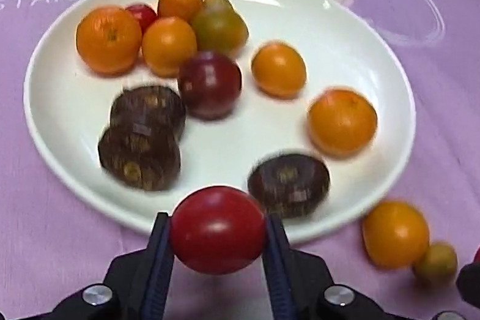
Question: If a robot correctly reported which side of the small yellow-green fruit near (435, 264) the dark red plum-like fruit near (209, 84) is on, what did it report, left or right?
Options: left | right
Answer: left

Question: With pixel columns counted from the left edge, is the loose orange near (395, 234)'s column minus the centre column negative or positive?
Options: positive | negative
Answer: positive

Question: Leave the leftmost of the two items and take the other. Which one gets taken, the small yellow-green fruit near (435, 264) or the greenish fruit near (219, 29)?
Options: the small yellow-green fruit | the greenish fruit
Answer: the small yellow-green fruit

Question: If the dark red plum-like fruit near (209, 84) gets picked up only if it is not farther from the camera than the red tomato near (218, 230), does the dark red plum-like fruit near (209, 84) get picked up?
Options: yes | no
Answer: no

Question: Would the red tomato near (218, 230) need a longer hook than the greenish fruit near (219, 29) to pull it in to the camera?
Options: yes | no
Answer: no

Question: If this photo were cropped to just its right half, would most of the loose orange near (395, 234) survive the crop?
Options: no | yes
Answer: yes

